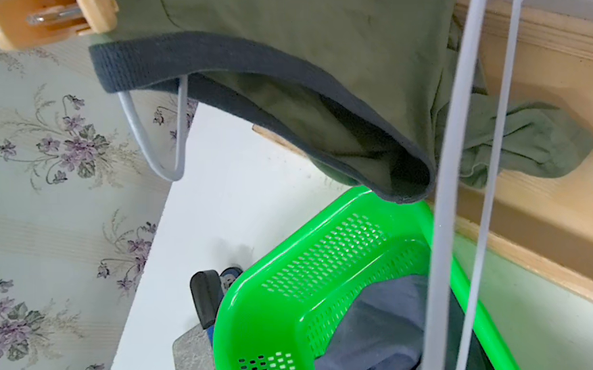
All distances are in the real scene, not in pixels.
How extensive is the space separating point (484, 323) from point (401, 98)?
20.6 centimetres

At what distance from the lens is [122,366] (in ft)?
2.37

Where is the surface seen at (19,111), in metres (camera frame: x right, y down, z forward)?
(-0.322, -0.085, 0.668)

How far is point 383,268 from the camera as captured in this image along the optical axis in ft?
1.69

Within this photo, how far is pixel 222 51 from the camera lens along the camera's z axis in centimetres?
23.5

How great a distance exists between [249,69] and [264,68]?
0.041ft

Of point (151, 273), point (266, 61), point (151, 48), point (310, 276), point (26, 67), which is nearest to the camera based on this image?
point (151, 48)

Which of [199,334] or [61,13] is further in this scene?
[199,334]

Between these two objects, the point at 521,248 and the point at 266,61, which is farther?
the point at 521,248

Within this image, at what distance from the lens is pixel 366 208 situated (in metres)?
0.46

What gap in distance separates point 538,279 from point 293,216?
0.32 metres

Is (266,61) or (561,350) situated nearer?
(266,61)

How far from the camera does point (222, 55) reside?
0.24 metres

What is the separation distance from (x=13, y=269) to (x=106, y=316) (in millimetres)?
146

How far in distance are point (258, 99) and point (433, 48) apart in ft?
0.82

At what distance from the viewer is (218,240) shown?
679 millimetres

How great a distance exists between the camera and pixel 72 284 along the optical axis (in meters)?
0.74

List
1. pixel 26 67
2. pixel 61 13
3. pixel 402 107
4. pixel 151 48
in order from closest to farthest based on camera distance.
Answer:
pixel 61 13
pixel 151 48
pixel 402 107
pixel 26 67

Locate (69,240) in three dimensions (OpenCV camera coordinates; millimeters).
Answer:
(-295, 71, 732)

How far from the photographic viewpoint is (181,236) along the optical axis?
0.72 meters

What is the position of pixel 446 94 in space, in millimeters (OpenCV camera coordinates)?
(158, -89, 455)

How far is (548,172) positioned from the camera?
0.39 metres

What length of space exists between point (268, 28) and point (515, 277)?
0.33 meters
